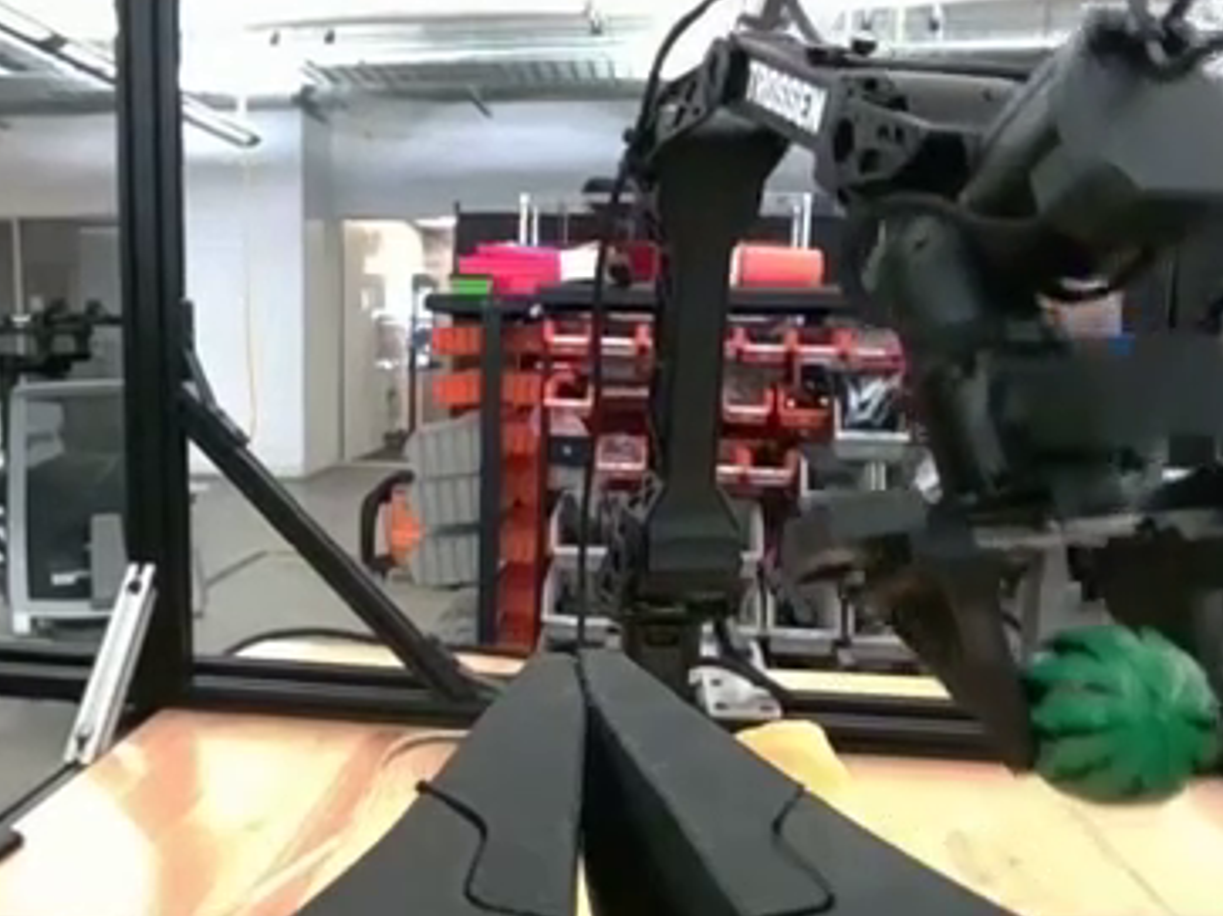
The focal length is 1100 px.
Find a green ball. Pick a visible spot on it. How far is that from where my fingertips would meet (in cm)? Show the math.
Where the fingertips would meet: at (570, 695), depth ≈ 10.9 cm
Green ball: at (1123, 701), depth ≈ 35.4 cm
Ahead = object depth - fingertip depth = 35.4 - 10.9 = 24.5 cm
Right of the fingertips ≈ 20.4 cm
Down from the fingertips ≈ 4.4 cm
Total distance = √(ahead² + right² + down²) = √(24.5² + 20.4² + 4.4²) = 32.2 cm
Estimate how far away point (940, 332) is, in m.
0.395
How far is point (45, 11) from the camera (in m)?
4.473
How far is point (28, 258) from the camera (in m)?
4.773
